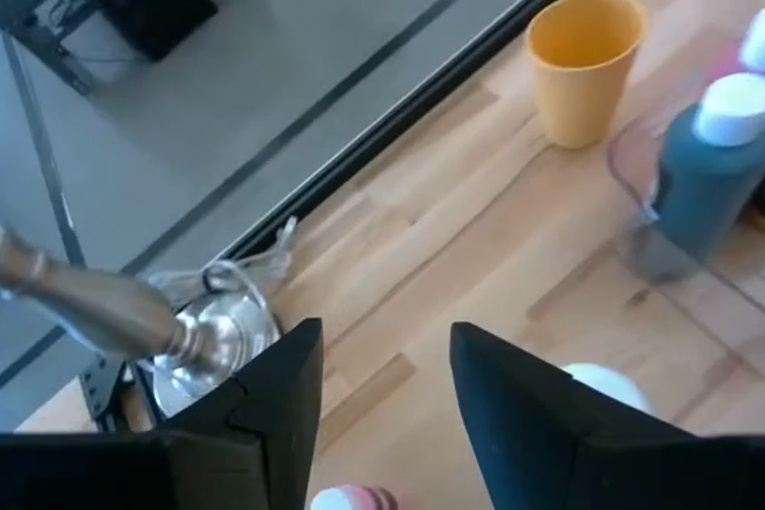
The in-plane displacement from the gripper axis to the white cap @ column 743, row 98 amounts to 17 centimeters right and 5 centimeters up.
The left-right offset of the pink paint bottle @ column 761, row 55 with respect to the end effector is 20 centimeters right.
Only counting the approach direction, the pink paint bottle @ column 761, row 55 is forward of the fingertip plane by 15 centimeters.
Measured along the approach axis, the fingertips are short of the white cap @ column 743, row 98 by 13 centimeters.
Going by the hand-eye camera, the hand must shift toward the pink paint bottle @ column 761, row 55 up.
